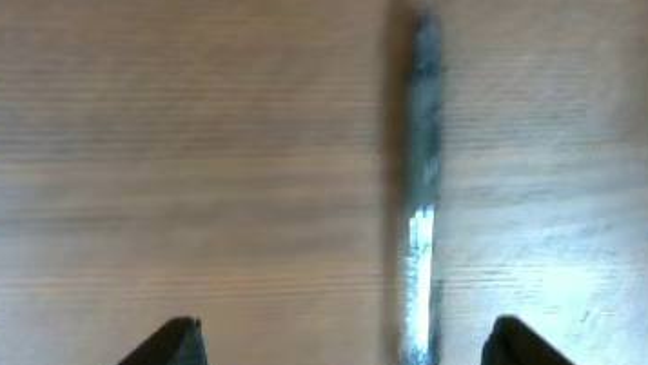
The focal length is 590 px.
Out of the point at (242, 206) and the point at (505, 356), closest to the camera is the point at (505, 356).
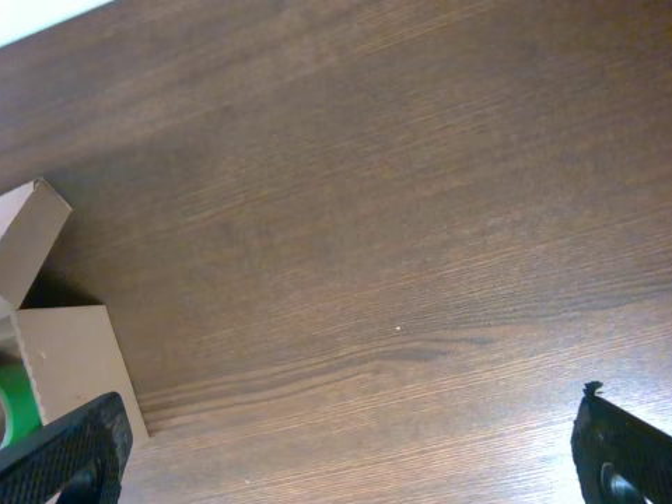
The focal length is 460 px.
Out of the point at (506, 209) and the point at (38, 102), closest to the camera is the point at (506, 209).
